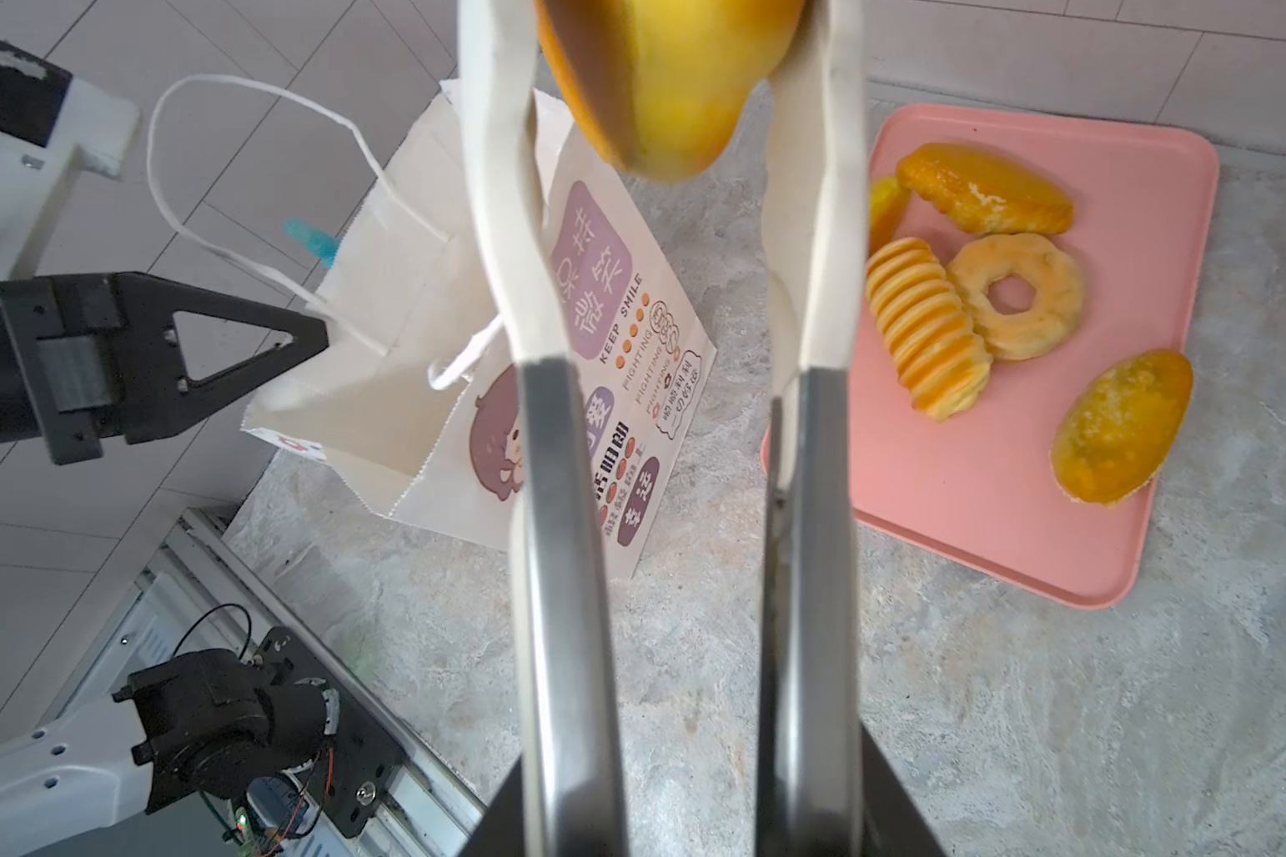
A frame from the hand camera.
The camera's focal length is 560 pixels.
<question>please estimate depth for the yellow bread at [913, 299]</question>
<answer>~0.437 meters</answer>
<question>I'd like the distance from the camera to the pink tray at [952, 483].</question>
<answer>~0.430 meters</answer>
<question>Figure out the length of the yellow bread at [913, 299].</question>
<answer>~0.141 meters</answer>
